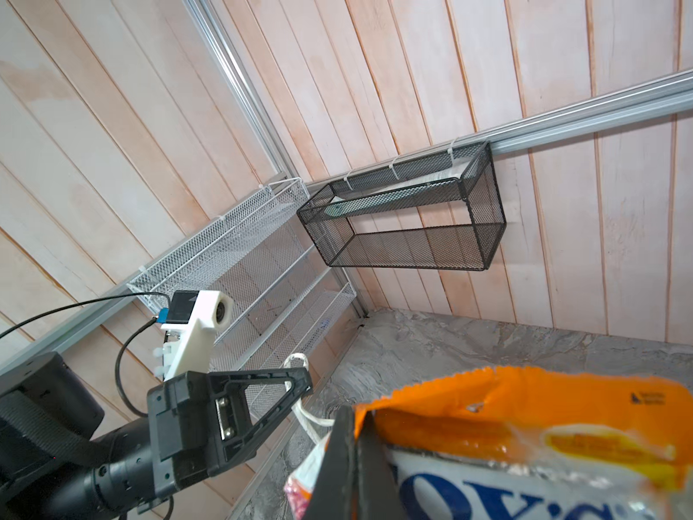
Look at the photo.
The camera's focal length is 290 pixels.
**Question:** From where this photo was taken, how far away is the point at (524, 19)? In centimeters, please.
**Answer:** Estimated at 35.0 cm.

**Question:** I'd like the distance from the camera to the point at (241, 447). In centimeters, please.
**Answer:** Somewhere near 22.0 cm.

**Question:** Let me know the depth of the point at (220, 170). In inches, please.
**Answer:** Looks like 25.0 in.

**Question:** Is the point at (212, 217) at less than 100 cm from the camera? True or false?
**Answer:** true

